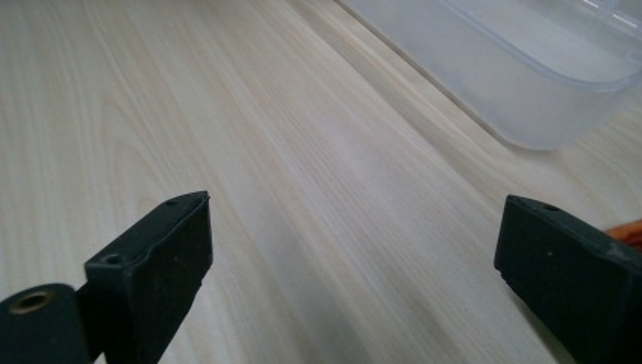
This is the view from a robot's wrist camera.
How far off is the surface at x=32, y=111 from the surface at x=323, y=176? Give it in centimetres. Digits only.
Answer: 19.1
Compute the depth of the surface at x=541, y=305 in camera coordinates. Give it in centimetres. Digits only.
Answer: 8.0
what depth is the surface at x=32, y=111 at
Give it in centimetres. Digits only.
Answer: 20.5
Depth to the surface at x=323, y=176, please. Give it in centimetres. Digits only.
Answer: 16.4
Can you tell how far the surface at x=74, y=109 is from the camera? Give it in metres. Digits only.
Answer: 0.203
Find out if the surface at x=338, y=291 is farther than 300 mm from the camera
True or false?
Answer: False.
